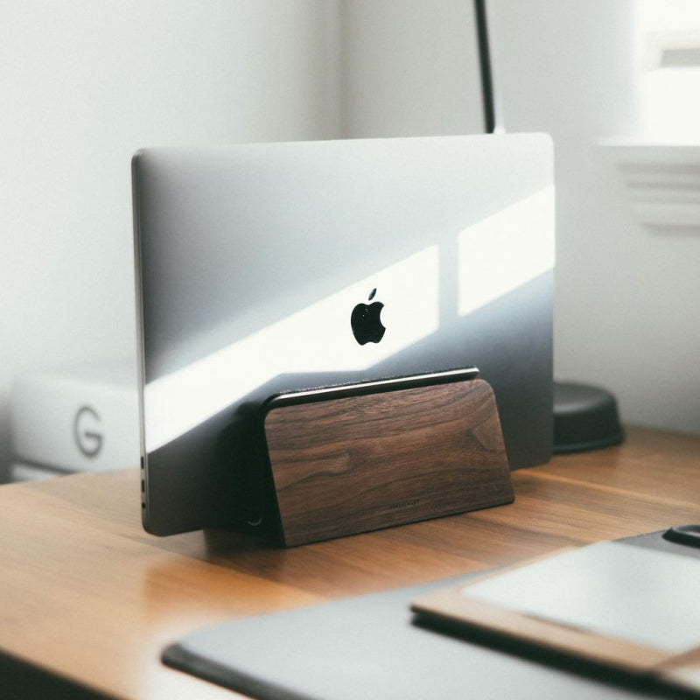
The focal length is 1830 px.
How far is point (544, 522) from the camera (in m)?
1.207
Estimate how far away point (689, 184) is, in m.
1.532
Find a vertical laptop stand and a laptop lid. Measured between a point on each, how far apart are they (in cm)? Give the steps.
Vertical laptop stand: pixel (383, 458), depth ≈ 117.9 cm
Laptop lid: pixel (308, 278), depth ≈ 114.5 cm
Difference across the image ≈ 12.4 cm
Depth difference = 117.9 - 114.5 = 3.4 cm
Distance = sqrt(difference across the image^2 + depth difference^2) = sqrt(12.4^2 + 3.4^2) = 12.9 cm
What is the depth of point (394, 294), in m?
1.195
